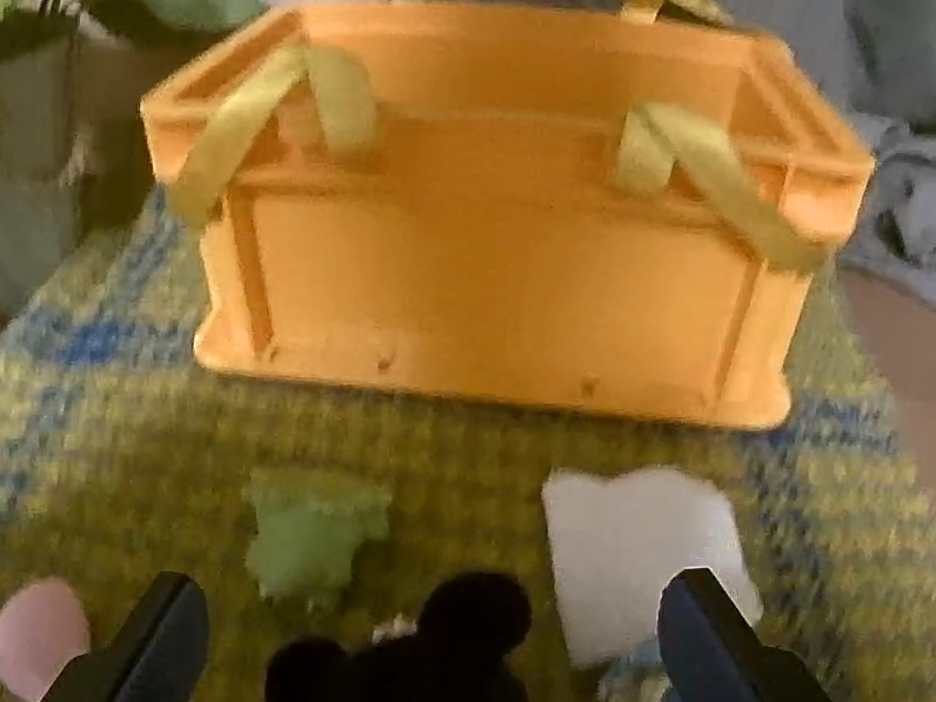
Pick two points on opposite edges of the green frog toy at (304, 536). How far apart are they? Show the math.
Physical span: about 4.3 cm
Edge pixels: (254, 533), (373, 542)
Span in the image = sqrt((373 - 254)^2 + (542 - 533)^2) = 119 px
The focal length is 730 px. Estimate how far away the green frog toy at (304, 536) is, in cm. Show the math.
Depth = focal length * physical span / span in the image = 730 * 4.3 / 119 = 26.4 cm
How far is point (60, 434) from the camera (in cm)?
31.8
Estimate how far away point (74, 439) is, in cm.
31.7
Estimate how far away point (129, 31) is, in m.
0.413
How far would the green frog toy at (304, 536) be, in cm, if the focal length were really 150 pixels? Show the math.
Depth = focal length * physical span / span in the image = 150 * 4.3 / 119 = 5.4 cm
